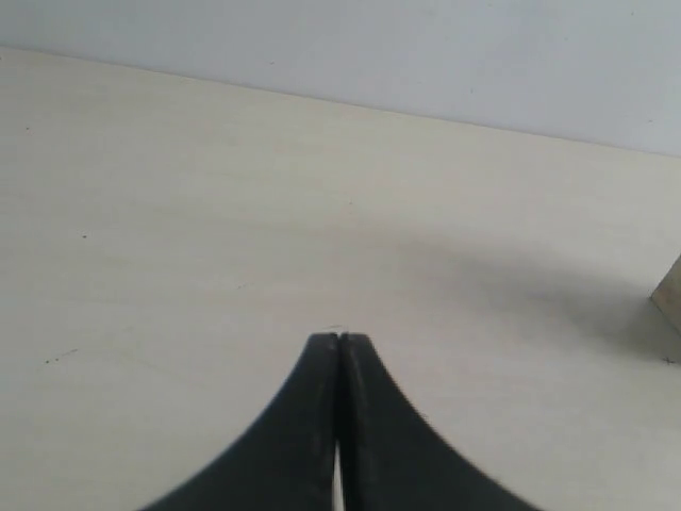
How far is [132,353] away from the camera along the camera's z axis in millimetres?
315

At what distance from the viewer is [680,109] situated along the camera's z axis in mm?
683

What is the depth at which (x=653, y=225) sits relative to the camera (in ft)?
1.823

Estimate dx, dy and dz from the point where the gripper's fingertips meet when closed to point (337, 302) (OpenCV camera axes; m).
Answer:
(-0.002, 0.020, 0.260)

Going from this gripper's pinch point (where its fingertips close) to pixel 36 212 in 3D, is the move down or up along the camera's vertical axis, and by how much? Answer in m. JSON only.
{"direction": "up", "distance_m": 0.047}

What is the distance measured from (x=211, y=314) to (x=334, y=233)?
0.136 metres

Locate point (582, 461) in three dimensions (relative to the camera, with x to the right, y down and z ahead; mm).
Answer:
(143, 135, 311)

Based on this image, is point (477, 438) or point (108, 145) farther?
point (108, 145)

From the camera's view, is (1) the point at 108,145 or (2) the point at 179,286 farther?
(1) the point at 108,145

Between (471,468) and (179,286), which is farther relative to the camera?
(179,286)

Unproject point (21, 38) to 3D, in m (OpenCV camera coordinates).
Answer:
(-0.373, -0.227, 0.623)

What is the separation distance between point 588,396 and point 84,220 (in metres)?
0.383

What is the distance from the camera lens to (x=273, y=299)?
37.1 centimetres

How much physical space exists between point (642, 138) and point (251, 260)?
58.5 centimetres

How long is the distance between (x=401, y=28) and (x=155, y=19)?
0.932ft

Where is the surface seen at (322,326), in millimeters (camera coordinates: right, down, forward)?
(-11, 65, 359)

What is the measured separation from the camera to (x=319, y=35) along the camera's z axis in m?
0.621

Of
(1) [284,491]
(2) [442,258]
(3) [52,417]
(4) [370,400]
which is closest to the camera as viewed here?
(1) [284,491]

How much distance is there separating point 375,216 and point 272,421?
0.401m

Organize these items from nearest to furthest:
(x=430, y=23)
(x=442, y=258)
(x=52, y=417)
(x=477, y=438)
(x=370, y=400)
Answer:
(x=370, y=400) < (x=52, y=417) < (x=477, y=438) < (x=442, y=258) < (x=430, y=23)

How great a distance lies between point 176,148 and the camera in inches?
20.07

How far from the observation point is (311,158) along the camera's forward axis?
544 mm

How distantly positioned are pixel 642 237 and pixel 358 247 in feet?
0.995

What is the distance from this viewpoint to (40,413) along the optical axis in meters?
0.277

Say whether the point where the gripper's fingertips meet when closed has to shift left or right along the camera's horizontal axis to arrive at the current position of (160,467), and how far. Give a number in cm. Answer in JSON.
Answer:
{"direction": "left", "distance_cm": 9.1}

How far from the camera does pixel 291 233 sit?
435mm

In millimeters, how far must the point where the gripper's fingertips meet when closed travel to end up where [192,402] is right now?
206
